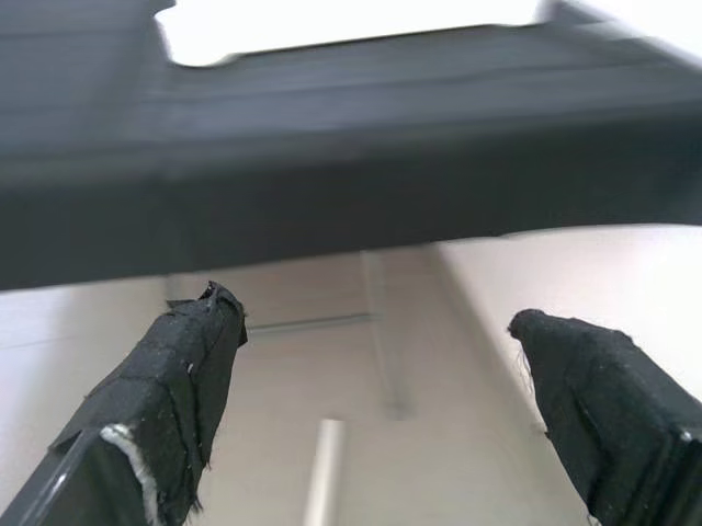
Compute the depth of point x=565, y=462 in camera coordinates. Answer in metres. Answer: About 0.080 metres.
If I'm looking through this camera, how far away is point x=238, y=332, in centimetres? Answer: The depth is 9.6 centimetres.
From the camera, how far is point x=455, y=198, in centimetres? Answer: Looks like 33.8 centimetres.
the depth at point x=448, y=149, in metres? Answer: Depth: 0.314 metres.
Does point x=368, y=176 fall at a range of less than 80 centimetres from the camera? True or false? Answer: true
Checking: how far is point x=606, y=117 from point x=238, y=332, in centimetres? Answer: Around 32.4 centimetres.
